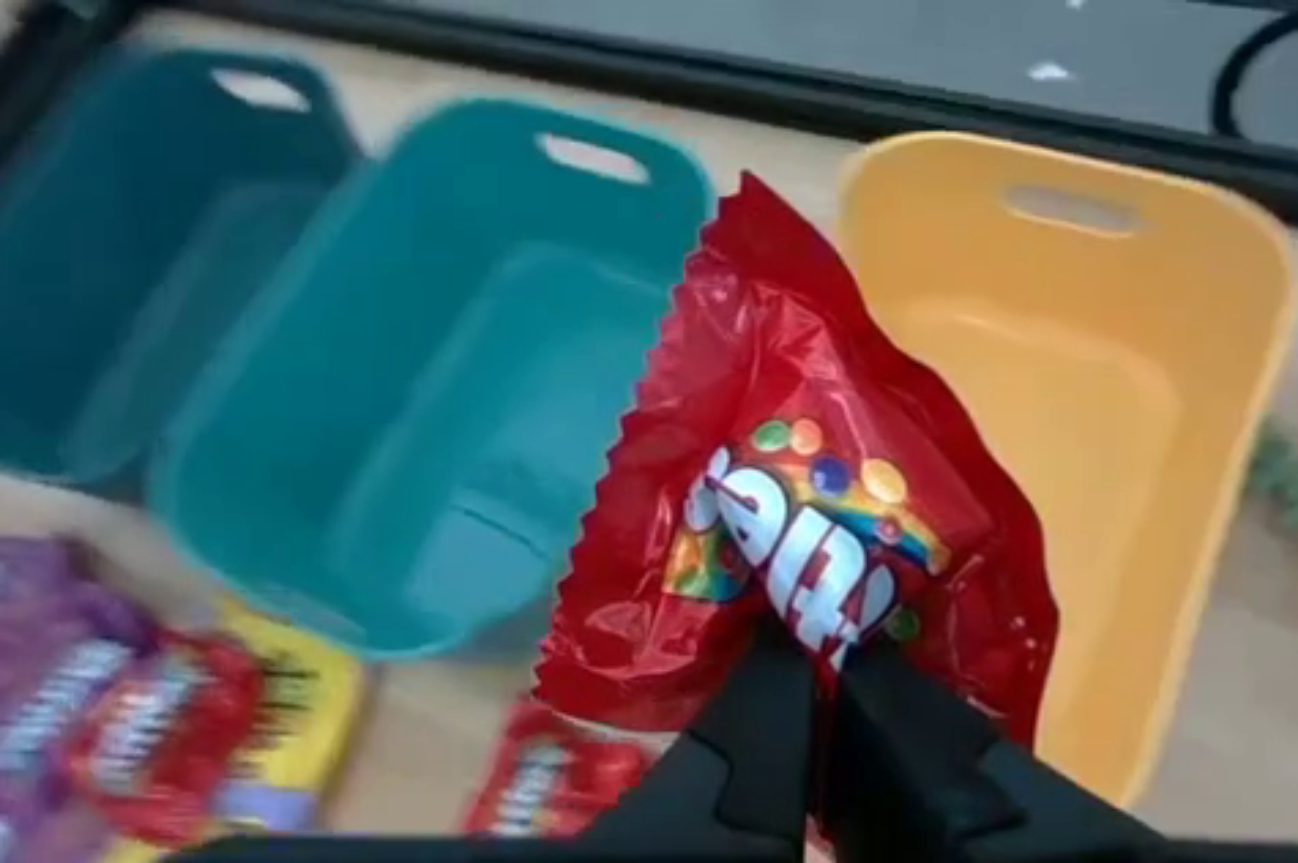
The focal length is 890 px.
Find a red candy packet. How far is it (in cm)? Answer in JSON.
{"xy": [810, 495], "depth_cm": 9.8}
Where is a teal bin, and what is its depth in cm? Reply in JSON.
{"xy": [135, 230], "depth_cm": 42.8}
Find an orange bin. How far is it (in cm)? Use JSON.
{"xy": [1088, 285], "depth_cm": 31.3}
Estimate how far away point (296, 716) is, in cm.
33.3
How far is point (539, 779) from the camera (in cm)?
29.7
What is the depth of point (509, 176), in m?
0.371
